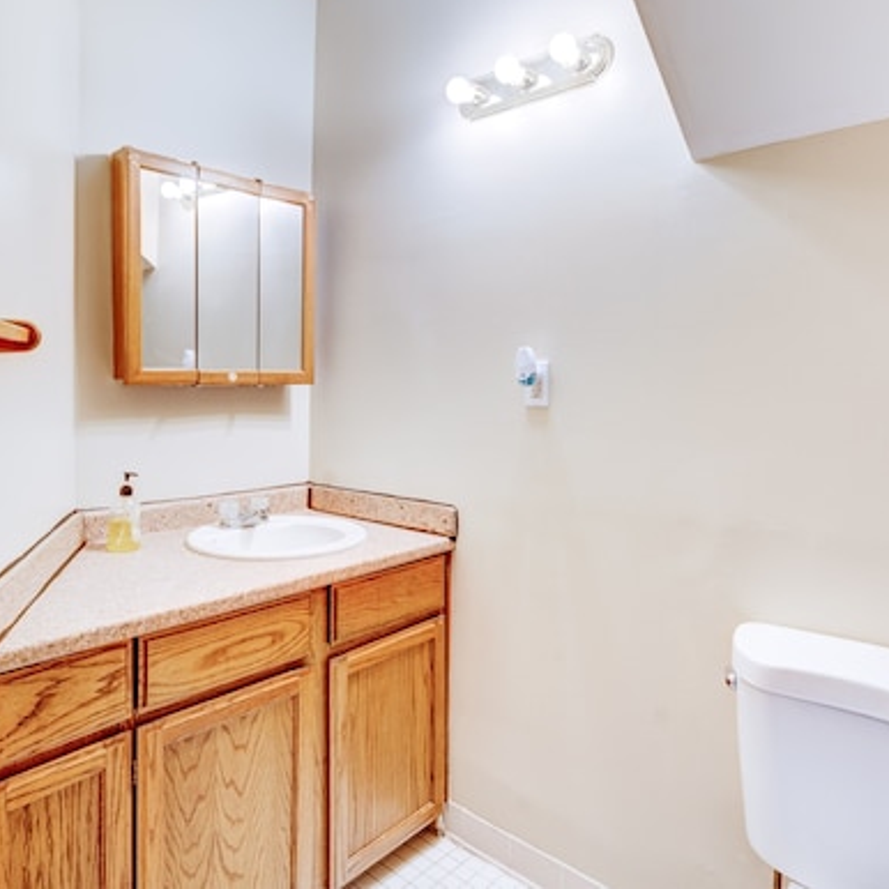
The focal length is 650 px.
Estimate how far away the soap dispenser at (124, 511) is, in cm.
171.3
